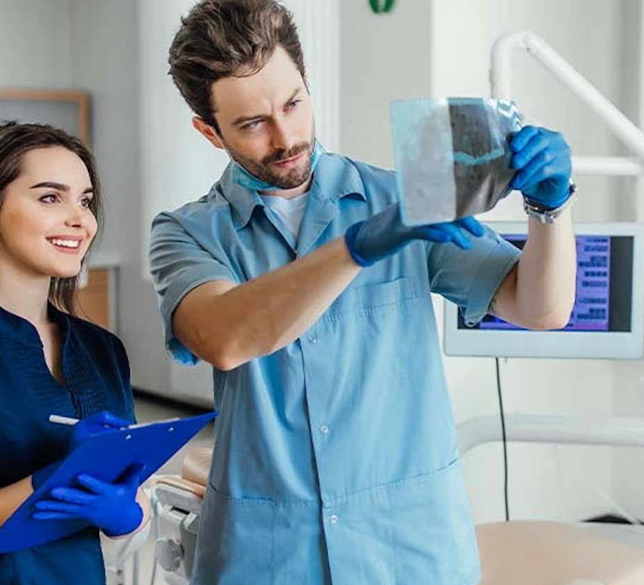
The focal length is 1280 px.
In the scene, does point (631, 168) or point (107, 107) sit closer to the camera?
point (631, 168)

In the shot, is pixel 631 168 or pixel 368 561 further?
pixel 631 168

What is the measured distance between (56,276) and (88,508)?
29cm

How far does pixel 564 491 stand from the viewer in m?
3.91

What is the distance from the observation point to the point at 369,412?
1.42 metres

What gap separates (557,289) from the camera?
136 cm

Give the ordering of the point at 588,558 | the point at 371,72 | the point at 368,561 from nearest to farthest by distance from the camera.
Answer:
1. the point at 368,561
2. the point at 588,558
3. the point at 371,72

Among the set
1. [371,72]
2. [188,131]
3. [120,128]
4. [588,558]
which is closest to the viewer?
[588,558]

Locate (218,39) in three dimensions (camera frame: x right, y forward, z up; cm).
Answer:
(-11, 139, 27)

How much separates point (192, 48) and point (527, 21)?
231 centimetres

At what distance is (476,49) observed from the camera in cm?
339

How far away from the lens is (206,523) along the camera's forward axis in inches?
59.7

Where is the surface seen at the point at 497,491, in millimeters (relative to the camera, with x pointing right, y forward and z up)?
(505, 3678, -573)

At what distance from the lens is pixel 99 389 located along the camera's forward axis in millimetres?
1583

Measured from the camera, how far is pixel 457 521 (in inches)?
57.8

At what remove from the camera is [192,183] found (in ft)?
17.7

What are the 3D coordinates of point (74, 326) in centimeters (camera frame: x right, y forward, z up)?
(-31, 161, -4)

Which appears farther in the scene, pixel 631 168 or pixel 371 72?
pixel 371 72

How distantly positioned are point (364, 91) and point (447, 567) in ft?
7.21

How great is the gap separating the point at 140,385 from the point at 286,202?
5137 mm

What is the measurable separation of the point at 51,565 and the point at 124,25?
17.1 ft

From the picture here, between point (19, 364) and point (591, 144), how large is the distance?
264 centimetres

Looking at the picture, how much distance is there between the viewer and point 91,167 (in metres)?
1.62
